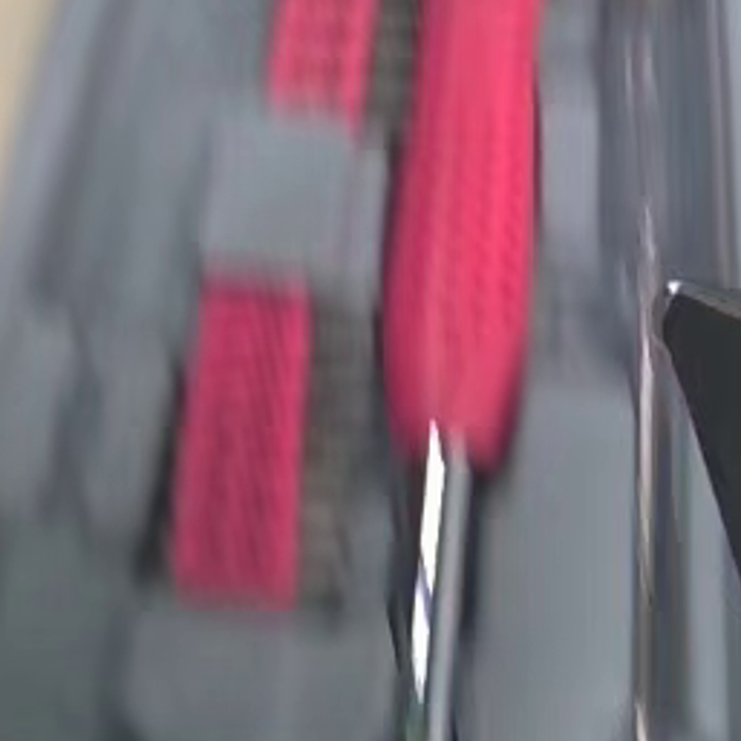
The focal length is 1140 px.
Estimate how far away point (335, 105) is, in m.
0.181
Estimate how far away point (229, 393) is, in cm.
16.1
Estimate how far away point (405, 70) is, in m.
0.187
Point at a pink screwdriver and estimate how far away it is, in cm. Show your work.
Pixel: (459, 260)
Edge pixels: (387, 388), (516, 396)
Apparent span = √((516 − 387)² + (396 − 388)²) = 129 px
Real span ≈ 1.8 cm
Distance = focal length × real span ÷ apparent span = 1140 × 1.8 ÷ 129 = 15.9 cm
